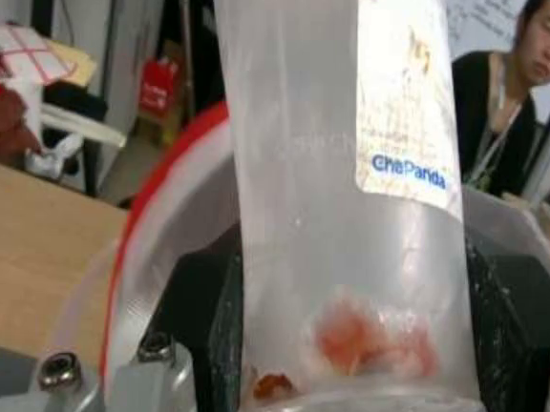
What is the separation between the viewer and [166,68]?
2.489 meters

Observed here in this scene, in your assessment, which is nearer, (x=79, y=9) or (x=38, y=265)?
(x=38, y=265)

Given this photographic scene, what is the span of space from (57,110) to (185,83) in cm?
155.9

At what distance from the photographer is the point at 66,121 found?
110.0 centimetres

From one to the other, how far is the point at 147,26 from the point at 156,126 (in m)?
0.380

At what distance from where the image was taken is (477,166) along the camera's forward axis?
1.592 meters

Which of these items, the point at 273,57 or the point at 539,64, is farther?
the point at 539,64

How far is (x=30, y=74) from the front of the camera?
1084 millimetres

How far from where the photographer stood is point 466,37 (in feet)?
7.666

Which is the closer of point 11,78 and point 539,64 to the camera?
point 11,78

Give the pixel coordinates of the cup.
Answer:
(349, 173)

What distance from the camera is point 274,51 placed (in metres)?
0.114

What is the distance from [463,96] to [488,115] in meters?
0.099

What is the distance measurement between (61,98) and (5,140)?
18.7 cm

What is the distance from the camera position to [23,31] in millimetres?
1188

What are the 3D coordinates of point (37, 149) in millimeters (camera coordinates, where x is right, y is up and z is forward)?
(-498, 89, 1021)

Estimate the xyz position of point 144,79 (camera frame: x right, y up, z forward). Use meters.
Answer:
(-0.654, 0.479, 2.427)

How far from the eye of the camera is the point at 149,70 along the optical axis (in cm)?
245.4
